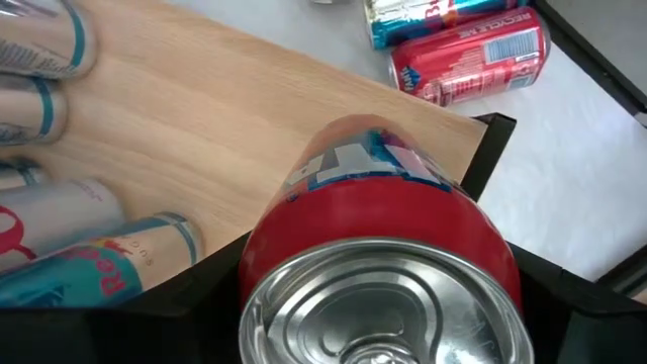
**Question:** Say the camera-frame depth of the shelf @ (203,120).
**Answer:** 8.7 inches

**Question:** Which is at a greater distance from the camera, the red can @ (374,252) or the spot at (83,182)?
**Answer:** The spot at (83,182)

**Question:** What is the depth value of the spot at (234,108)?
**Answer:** 8.5 inches

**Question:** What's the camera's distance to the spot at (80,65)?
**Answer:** 8.5 inches

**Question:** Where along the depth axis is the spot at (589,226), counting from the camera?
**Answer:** 13.0 inches

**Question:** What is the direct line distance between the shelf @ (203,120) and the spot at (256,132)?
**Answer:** 1.6 inches

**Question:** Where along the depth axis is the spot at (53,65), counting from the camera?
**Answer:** 7.9 inches

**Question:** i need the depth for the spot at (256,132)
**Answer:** 8.5 inches

